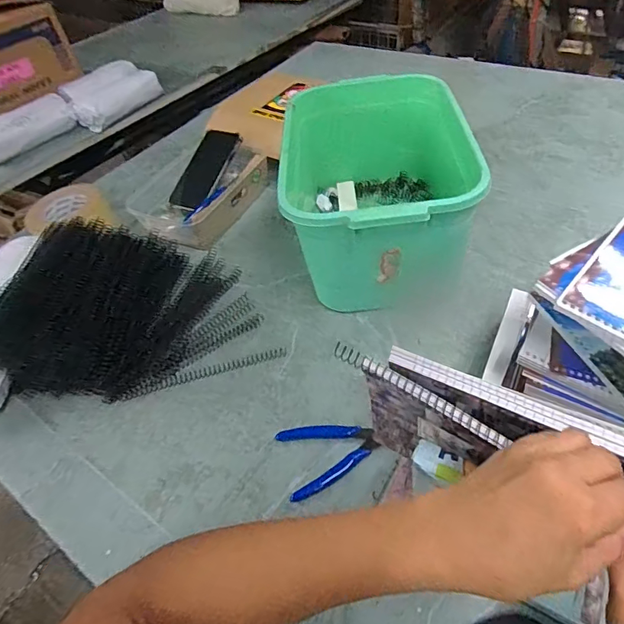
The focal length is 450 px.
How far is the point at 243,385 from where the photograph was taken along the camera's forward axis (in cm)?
58.1

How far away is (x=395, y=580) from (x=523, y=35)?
2.189m

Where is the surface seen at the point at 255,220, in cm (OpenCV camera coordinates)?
(-9.7, -16.6, 78.7)

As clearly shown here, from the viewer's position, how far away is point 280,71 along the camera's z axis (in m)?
1.175

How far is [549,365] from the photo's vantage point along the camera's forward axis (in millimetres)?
388

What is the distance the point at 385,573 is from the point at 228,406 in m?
0.340

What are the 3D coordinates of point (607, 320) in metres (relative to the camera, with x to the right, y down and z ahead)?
(0.222, 0.005, 0.319)

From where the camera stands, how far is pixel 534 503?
0.752 feet

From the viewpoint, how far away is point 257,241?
750mm

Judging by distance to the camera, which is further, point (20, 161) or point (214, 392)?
point (20, 161)

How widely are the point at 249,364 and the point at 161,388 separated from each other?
0.114 meters

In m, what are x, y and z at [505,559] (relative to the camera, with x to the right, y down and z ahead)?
(0.097, 0.121, 0.231)

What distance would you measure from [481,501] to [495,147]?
73.4cm

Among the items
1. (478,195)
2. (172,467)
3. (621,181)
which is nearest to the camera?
(478,195)

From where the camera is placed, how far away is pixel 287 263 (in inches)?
27.49

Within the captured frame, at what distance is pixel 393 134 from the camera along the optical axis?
720mm

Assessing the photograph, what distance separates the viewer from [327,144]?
71.4 centimetres

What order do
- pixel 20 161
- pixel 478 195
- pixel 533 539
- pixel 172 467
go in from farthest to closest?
pixel 20 161, pixel 172 467, pixel 478 195, pixel 533 539

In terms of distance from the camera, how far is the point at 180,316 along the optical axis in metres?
0.654

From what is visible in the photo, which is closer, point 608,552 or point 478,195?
point 608,552

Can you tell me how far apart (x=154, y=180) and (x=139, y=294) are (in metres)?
0.278

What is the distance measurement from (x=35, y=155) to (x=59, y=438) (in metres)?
1.284
